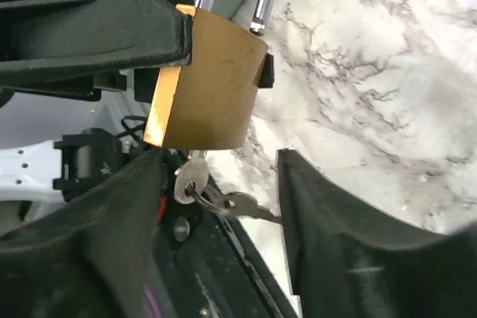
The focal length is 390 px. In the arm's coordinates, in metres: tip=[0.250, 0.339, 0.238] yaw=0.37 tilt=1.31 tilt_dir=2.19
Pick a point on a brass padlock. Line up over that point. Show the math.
Brass padlock: pixel (209, 89)
Spot straight below the gripper: (431, 197)
Gap right in the picture: about 0.018 m (measured in the arm's xy plane; from this camera angle, the point appears left of the landing spot)
Gap up in the picture: about 0.017 m
Picture right, in the arm's axes = (cos(yaw), sin(yaw)) = (cos(0.37), sin(0.37)) = (0.932, 0.362)
Picture up, in the arm's axes = (-sin(yaw), cos(yaw)) = (-0.362, 0.932)
Move = gap right * picture right + gap up * picture up = 0.018 * (0.932, 0.362) + 0.017 * (-0.362, 0.932) = (0.011, 0.022) m
Goal = tip + move = (0.250, 0.339) + (0.011, 0.022) = (0.261, 0.361) m
Length of the move = sqrt(0.011^2 + 0.022^2) = 0.025 m
Already lined up (within 0.02 m)? 0.025 >= 0.02, so no
